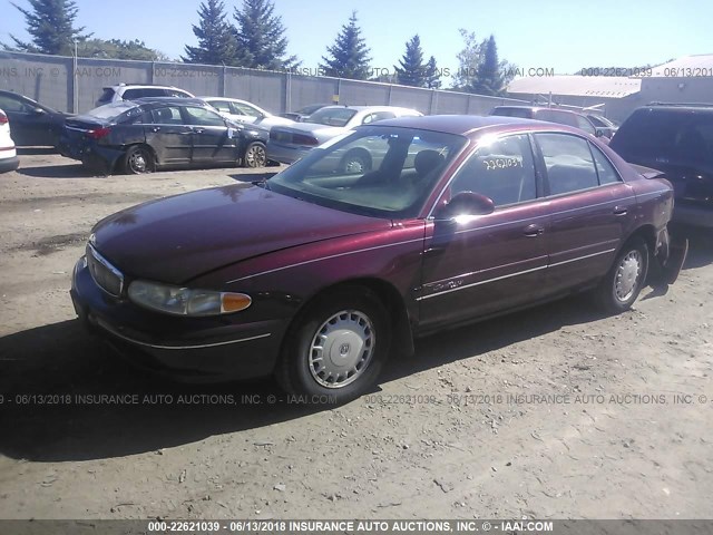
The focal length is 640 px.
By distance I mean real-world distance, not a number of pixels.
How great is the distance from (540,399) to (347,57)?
52.6 m

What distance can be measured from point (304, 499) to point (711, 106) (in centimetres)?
805

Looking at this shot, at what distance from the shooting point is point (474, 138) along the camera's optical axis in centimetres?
446

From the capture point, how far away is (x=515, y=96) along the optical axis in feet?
168

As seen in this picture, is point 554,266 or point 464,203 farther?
point 554,266

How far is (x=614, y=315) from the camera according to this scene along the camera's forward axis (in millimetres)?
5680

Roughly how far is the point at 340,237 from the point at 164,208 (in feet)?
4.33

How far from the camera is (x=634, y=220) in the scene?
214 inches

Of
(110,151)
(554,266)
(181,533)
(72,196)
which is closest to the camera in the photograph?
(181,533)

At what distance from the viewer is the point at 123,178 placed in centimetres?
1103

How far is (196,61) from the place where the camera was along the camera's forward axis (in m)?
50.3

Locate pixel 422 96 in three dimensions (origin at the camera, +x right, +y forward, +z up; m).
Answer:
(3.12, 29.94, 8.04)

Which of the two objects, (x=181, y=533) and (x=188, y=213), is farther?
(x=188, y=213)

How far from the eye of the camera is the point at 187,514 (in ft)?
9.29

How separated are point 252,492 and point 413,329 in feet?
4.87

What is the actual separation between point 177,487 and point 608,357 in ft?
10.8

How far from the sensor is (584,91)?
45.1 m

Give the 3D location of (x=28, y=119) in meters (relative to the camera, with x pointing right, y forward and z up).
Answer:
(-7.06, 13.70, 3.18)

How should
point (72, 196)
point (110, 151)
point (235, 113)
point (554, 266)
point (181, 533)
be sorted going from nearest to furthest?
point (181, 533) → point (554, 266) → point (72, 196) → point (110, 151) → point (235, 113)

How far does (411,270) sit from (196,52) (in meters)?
51.6

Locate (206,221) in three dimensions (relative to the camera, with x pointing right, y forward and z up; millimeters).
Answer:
(-901, 3826, 278)

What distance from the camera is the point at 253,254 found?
3.38 m

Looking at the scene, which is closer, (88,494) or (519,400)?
(88,494)
